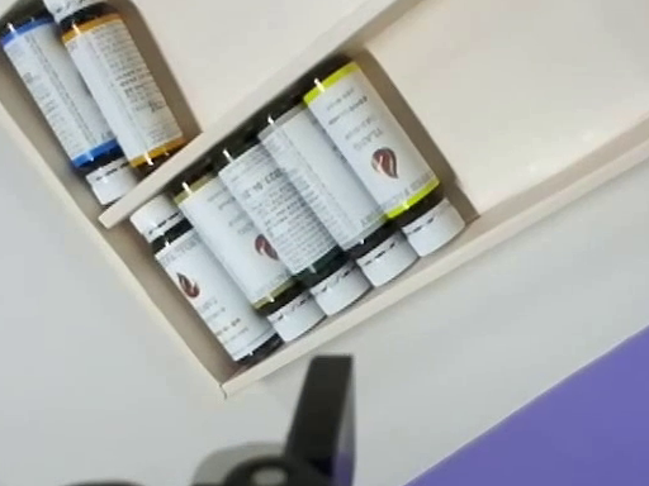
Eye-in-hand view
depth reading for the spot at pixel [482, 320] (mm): 382
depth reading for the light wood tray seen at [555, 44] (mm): 334
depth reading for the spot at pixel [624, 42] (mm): 324
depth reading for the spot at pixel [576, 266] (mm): 359
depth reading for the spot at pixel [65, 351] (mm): 468
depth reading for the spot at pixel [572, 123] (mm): 340
